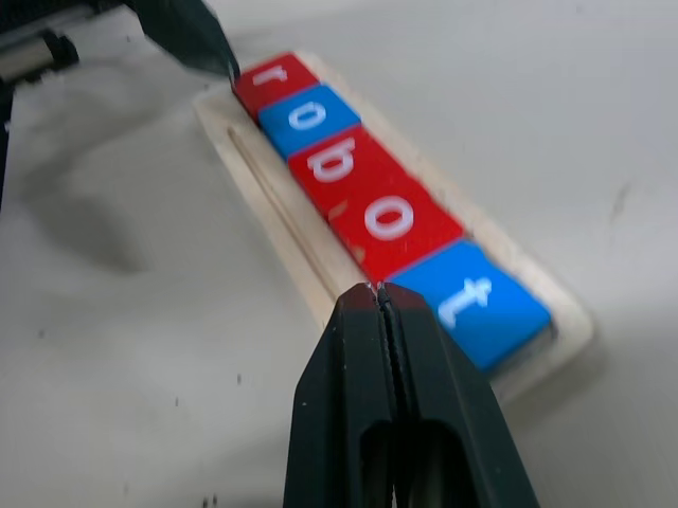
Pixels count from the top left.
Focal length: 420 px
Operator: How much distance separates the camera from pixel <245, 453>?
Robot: 101 mm.
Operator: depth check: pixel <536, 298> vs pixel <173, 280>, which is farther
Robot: Pixel <173, 280>.
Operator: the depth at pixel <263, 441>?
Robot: 102 mm.
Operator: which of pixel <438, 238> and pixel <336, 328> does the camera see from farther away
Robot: Pixel <438, 238>.
